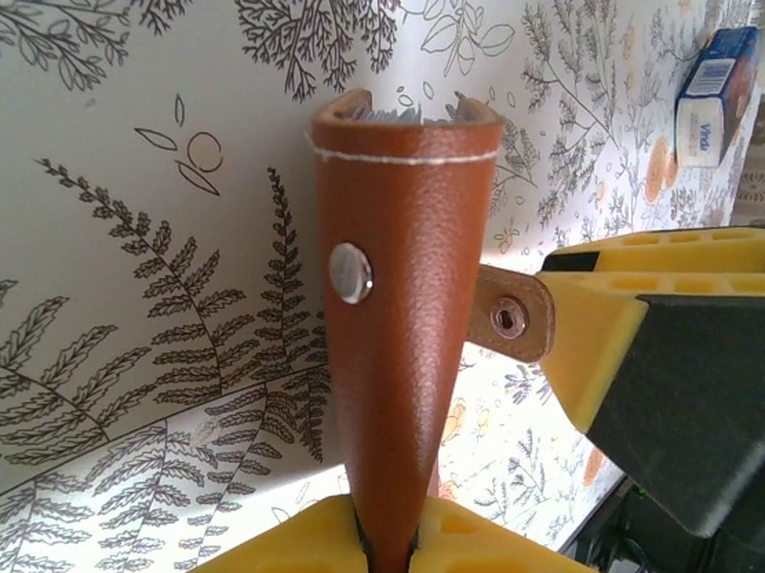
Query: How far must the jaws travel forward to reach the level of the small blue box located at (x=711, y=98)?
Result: Approx. 27.4 cm.
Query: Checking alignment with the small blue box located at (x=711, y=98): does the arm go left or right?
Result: Right.
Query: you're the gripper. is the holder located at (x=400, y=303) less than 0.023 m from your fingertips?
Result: Nope.
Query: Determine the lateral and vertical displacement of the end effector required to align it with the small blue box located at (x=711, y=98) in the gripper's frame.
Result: Right 19.5 cm, up 5.9 cm.
